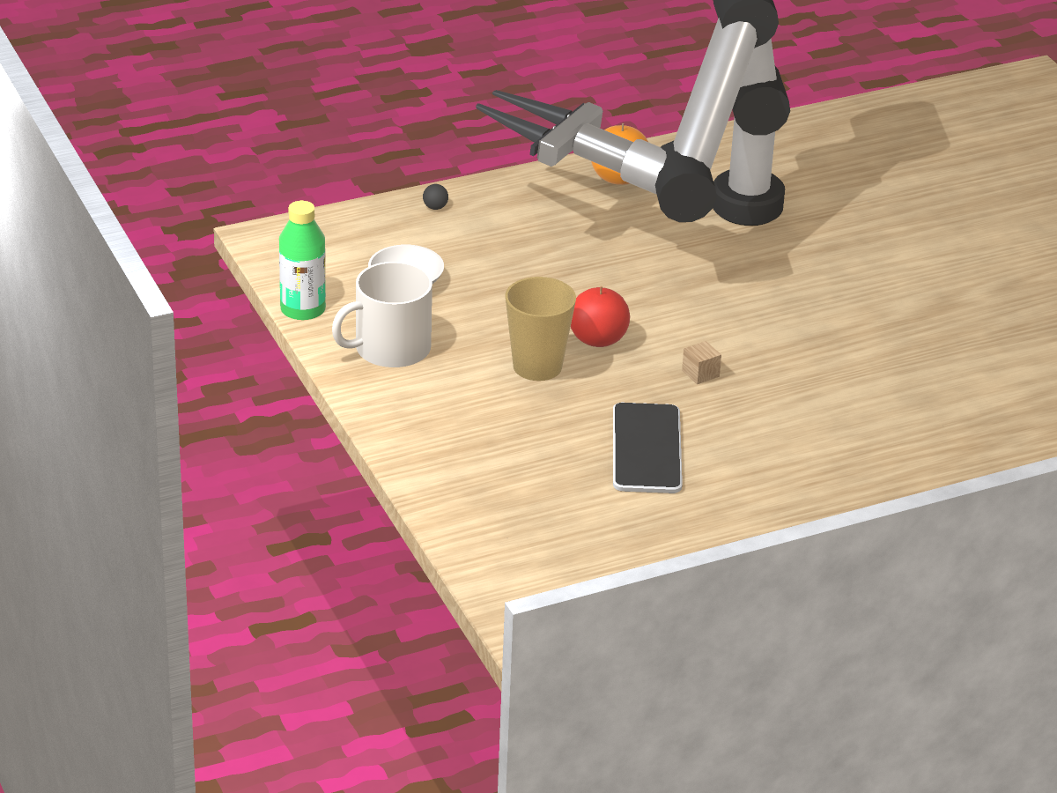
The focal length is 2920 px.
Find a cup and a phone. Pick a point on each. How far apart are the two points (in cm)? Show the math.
Cup: at (539, 325), depth ≈ 330.0 cm
Phone: at (646, 448), depth ≈ 324.9 cm
Gap in the image plane ≈ 18.2 cm
Depth gap = 330.0 - 324.9 = 5.1 cm
Total distance = sqrt(gap in the image plane^2 + depth gap^2) = sqrt(18.2^2 + 5.1^2) = 18.9 cm
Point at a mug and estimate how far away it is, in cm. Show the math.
Position in the image: (390, 314)
Edge pixels: (381, 366), (383, 262)
Apparent span = sqrt((383 - 381)^2 + (366 - 262)^2) = 104 px
Actual span ≈ 12.2 cm
Depth = focal length * actual span / apparent span = 2920 * 12.2 / 104 = 342.5 cm
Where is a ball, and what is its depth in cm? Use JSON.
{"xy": [435, 196], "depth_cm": 362.2}
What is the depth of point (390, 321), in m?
3.332
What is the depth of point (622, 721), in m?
3.009
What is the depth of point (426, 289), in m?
3.378
